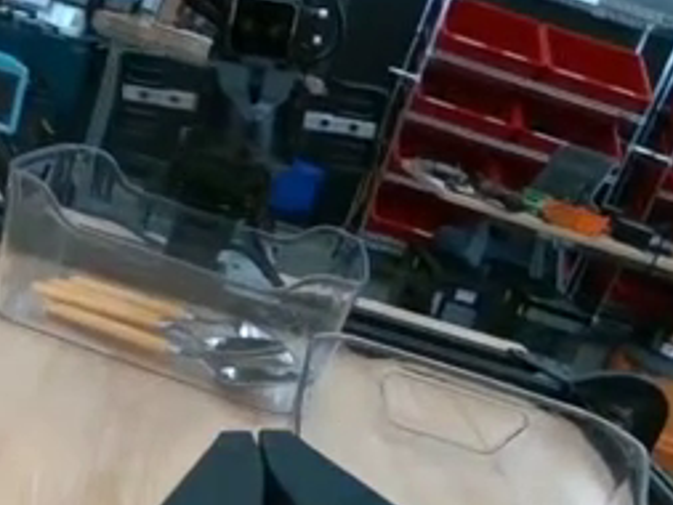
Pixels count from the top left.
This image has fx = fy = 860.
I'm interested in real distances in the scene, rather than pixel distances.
Distance of the point at (488,158) relative to the point at (429,160)? Tell me briefly. ~24.9 cm
Distance of the point at (333,365) relative to the point at (403,442)? Tell me briefly. ~11.3 cm
Distance of the point at (184,240) relative to the point at (458,402)? Tell me briefly. ~26.1 cm
distance from camera to the point at (184,240)? Tell me briefly. It's 64.6 cm away.
Find the distance between the point at (429,160) and the camera. Tell me briefly. Roughly 380.5 cm from the viewpoint.
distance camera the point at (583,150)
Tell me briefly. It's about 382.9 cm away.
How far does the camera sit from the point at (403,442)? Tell me briefly. Roughly 60.5 cm.
